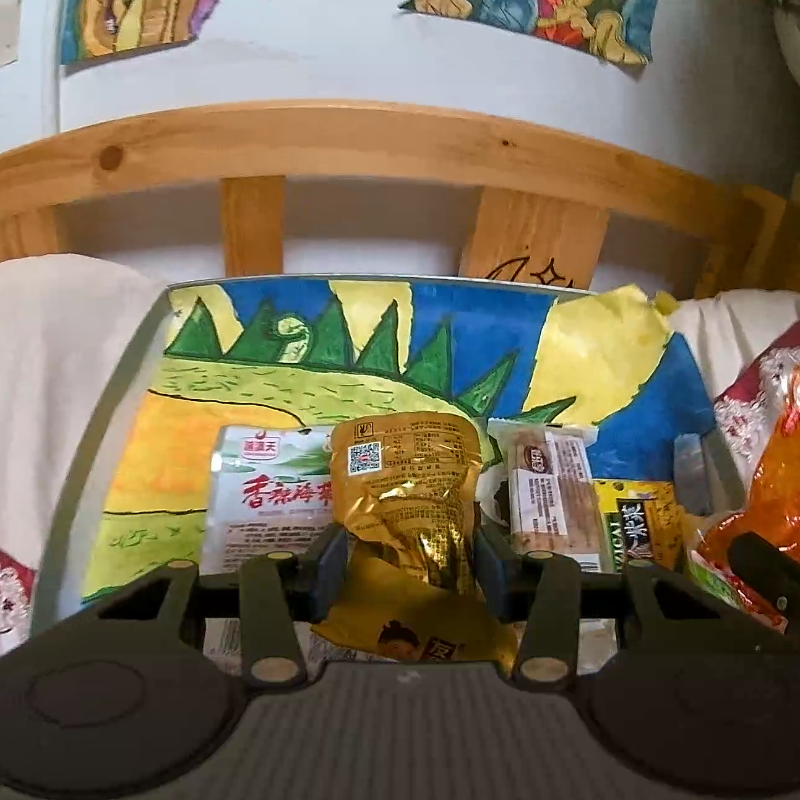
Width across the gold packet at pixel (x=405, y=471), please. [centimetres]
5 cm
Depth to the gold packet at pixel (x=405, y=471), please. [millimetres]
168 mm
